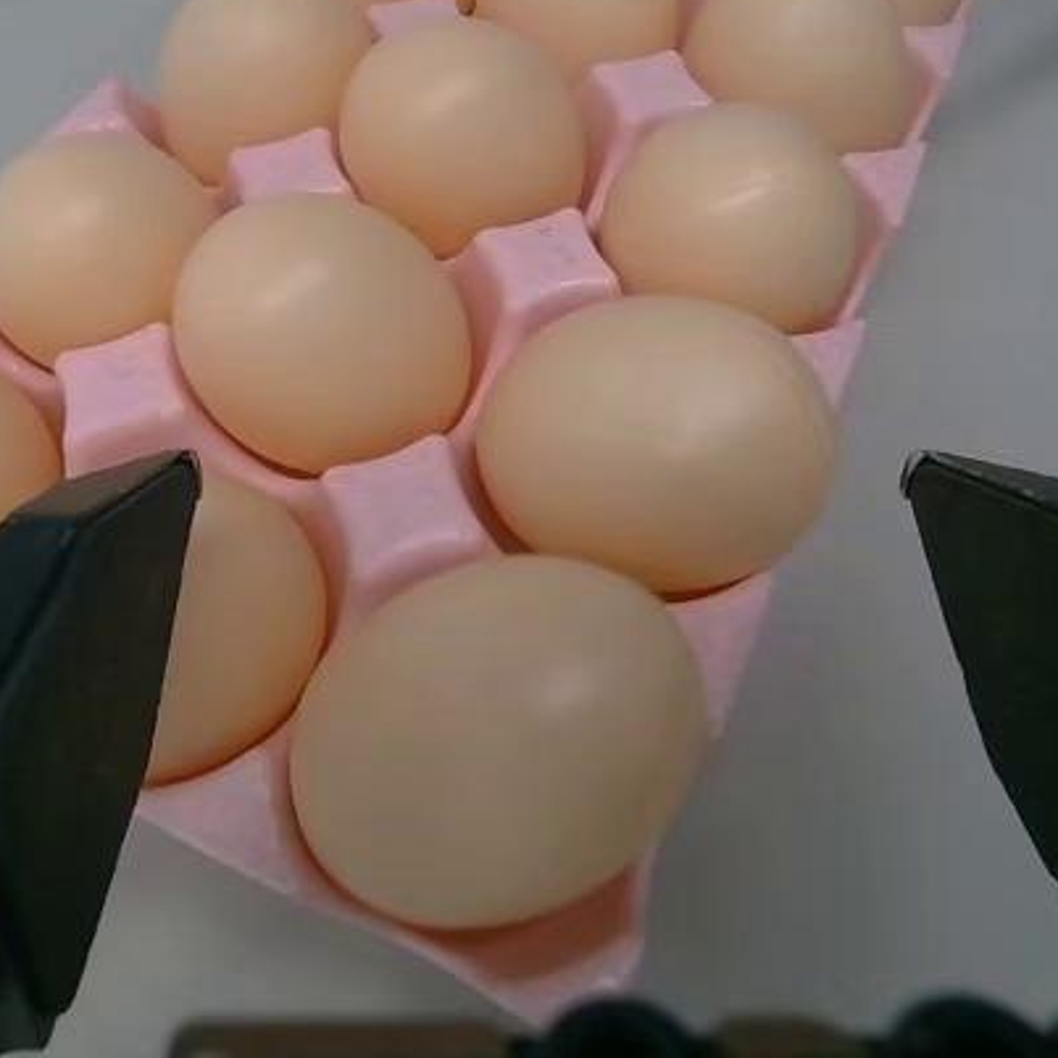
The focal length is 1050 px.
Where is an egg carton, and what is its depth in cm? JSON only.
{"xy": [393, 519], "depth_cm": 12.8}
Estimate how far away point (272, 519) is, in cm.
12.9
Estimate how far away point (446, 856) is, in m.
0.10
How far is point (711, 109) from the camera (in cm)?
15.3
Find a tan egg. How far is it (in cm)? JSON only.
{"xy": [498, 735], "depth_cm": 9.9}
